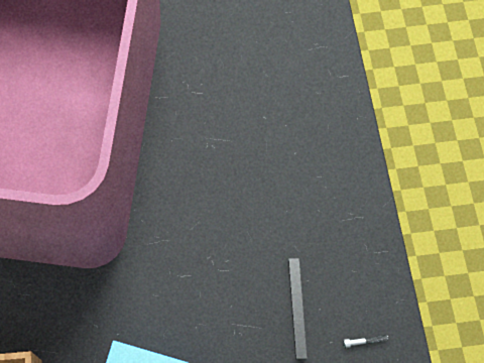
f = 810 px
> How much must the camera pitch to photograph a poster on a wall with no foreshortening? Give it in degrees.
69°
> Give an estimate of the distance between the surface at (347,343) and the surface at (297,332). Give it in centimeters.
5 centimetres
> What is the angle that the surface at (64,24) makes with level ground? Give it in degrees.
0°
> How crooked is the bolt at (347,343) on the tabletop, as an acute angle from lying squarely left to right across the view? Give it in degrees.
9°
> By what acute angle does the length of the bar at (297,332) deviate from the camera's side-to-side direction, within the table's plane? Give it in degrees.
87°
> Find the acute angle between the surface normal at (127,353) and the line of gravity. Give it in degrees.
0°
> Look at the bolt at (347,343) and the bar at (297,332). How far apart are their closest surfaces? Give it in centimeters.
4 centimetres
